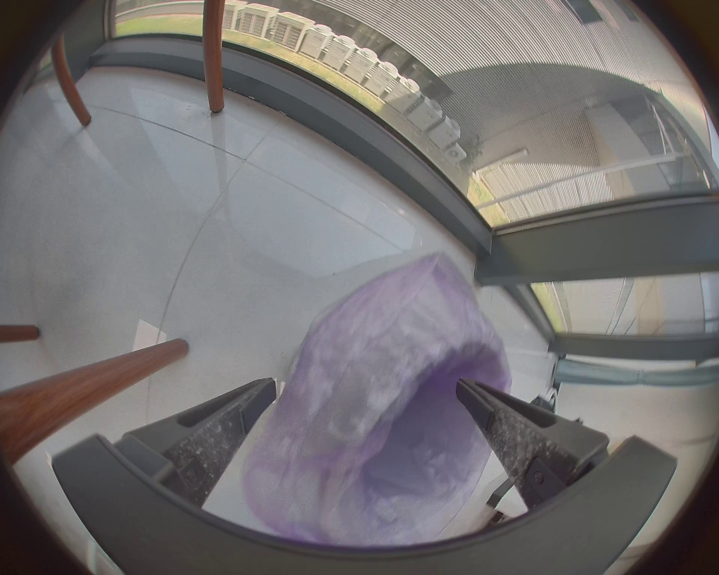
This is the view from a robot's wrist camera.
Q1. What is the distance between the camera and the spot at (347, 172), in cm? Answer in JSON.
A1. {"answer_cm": 35.9}

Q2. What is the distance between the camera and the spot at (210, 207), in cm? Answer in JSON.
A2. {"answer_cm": 24.4}

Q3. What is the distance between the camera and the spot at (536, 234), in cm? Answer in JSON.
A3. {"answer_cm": 40.4}

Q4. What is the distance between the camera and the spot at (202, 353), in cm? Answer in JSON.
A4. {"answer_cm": 23.4}

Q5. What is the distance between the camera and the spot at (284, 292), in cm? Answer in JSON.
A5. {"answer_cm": 30.0}

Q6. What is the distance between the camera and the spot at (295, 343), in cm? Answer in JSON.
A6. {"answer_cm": 30.5}

